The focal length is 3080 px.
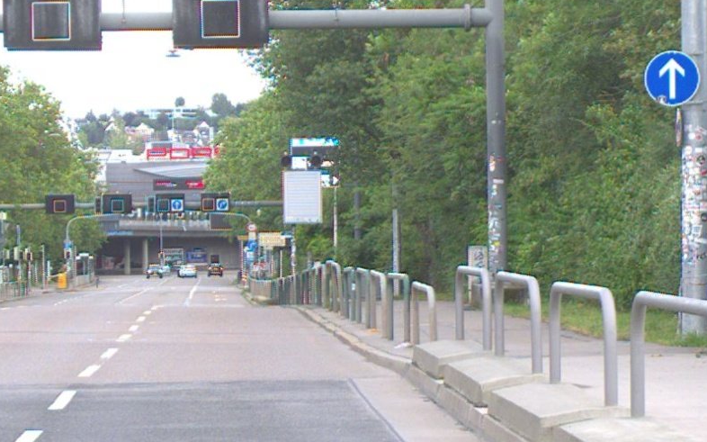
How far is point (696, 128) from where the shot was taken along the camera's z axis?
41.3 metres

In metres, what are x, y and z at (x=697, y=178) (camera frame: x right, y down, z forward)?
(4.51, -0.55, 40.61)

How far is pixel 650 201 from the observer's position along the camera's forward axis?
47.0 m

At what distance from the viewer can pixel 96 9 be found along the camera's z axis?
189 feet

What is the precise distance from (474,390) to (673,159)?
61.1 ft

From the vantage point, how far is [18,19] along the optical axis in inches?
2282

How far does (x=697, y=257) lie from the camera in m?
41.1

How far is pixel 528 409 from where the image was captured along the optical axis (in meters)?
20.3

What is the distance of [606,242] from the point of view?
54.8 metres

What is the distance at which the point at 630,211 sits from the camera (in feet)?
159

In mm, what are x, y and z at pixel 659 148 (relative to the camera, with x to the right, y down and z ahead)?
(4237, -984, 42819)

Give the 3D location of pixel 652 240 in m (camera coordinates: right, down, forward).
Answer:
(4.32, 0.28, 44.81)

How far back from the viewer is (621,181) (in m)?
50.4
